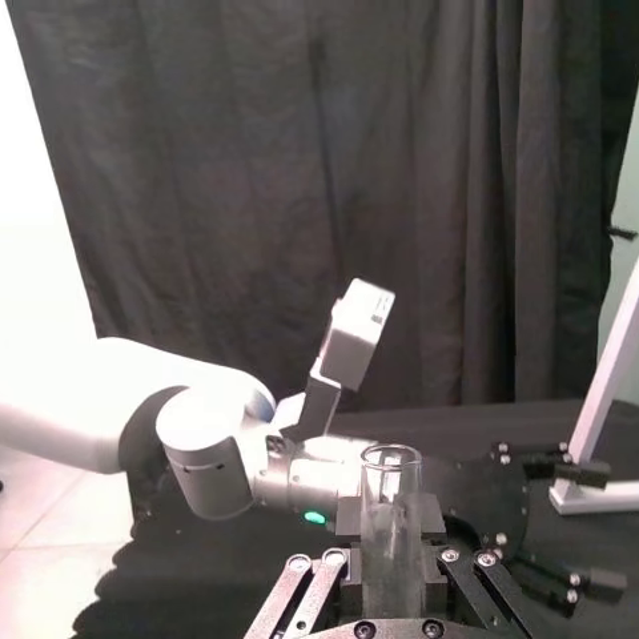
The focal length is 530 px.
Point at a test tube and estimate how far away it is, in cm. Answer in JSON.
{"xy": [392, 479], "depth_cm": 14.6}
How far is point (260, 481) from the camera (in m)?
0.34
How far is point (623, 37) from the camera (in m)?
0.91
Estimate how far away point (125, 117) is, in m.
1.16
